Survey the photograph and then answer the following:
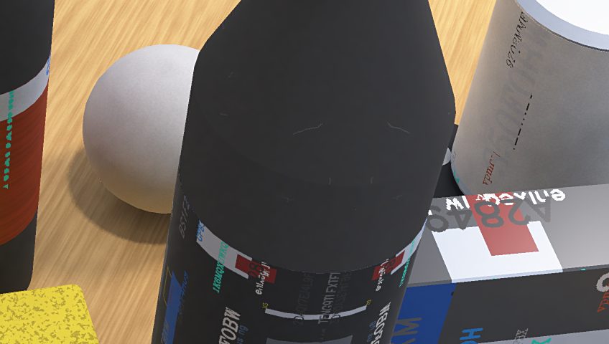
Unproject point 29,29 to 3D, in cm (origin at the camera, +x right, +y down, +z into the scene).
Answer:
(-8.9, -4.6, 59.8)

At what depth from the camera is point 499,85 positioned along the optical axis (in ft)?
2.384

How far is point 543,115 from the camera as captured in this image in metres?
0.718

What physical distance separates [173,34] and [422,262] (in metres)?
0.254

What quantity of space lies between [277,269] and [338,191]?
36mm

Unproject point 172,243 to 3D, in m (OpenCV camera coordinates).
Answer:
(-0.040, 0.022, 0.557)

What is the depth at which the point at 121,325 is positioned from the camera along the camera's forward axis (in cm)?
69.7

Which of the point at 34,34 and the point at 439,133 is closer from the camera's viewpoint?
the point at 439,133

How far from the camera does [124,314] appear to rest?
701mm

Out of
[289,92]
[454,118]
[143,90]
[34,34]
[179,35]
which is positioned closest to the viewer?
[289,92]

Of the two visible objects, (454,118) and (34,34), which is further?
(34,34)

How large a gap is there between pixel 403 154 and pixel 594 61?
21.0 centimetres

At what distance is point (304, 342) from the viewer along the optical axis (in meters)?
0.547

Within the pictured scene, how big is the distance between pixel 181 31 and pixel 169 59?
0.117 meters

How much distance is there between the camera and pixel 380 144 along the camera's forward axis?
499 mm

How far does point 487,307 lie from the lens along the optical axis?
24.27 inches

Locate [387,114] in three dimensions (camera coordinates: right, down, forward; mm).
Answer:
(22, -16, 497)

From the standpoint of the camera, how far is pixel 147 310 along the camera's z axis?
0.704 meters

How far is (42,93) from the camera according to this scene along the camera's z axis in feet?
2.069

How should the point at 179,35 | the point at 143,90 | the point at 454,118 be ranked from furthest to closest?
the point at 179,35 > the point at 143,90 > the point at 454,118

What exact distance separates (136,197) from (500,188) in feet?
0.490

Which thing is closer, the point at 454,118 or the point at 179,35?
the point at 454,118

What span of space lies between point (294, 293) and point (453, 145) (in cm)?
26.3
